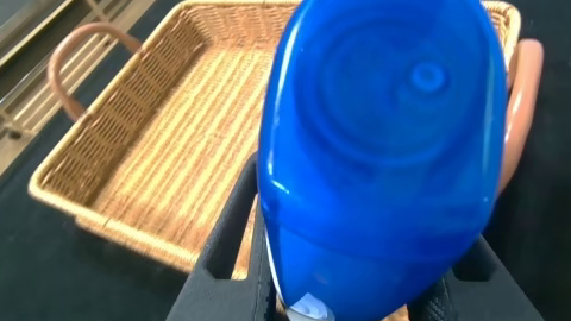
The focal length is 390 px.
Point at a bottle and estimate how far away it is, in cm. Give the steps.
Location: (381, 143)
Edges: (259, 139), (500, 160)
Span in pixels = √((500 − 259)² + (160 − 139)²) = 242 px
Physical span ≈ 4.1 cm
Depth = focal length × physical span ÷ span in pixels = 390 × 4.1 ÷ 242 = 6.6 cm
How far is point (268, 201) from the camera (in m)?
0.069
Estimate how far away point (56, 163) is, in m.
0.395
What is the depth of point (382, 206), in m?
0.063
